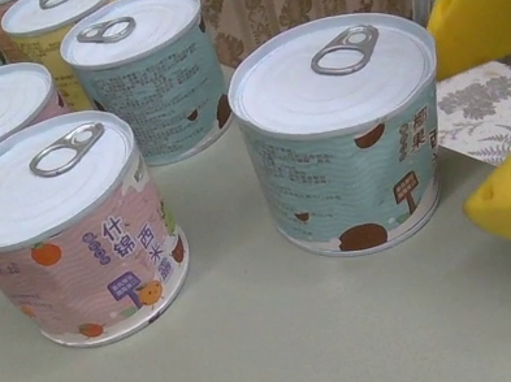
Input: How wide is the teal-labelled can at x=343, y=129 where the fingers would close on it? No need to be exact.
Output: 71 mm.
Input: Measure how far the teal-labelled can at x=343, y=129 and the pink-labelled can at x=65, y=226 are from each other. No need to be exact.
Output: 94 mm.
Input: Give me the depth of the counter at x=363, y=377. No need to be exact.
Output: 168 mm.
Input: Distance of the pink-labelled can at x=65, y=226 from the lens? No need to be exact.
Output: 163 mm.
